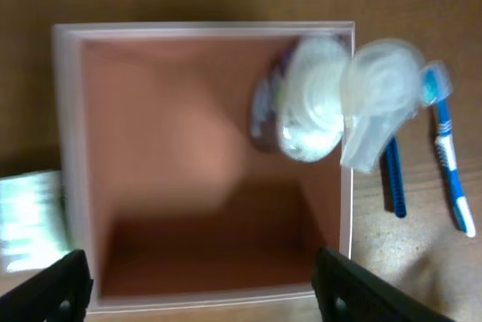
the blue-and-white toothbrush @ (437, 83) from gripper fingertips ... 340 millimetres
